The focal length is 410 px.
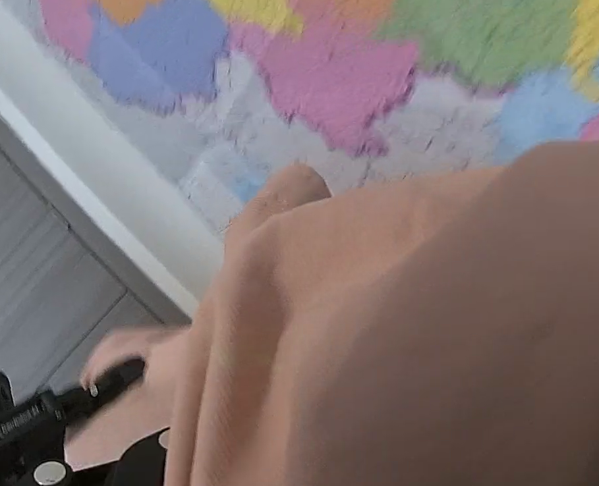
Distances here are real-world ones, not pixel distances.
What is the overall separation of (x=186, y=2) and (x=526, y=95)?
0.784 feet

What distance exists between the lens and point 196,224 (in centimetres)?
70.4

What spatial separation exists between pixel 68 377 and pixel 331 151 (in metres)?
1.20

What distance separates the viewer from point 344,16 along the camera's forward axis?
7.60 inches

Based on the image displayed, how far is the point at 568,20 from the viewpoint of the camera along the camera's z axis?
11.8 cm

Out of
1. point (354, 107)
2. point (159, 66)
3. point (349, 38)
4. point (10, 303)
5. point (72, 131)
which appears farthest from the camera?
point (10, 303)

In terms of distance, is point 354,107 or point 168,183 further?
point 168,183

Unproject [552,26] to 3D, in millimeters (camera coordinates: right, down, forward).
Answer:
(107, -90, 125)

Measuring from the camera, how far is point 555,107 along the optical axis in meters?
0.15

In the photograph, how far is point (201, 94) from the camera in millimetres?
351

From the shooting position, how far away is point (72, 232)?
1.16 m

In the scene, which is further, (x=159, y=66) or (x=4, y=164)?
(x=4, y=164)

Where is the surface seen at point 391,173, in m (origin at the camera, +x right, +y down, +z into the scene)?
(0.065, -0.048, 0.273)

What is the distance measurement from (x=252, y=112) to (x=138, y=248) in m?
1.04

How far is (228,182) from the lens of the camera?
467 mm

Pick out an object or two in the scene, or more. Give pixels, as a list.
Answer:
- beige garment (491, 401)

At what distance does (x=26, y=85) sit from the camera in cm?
77.7

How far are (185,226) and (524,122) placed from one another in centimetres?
68.7
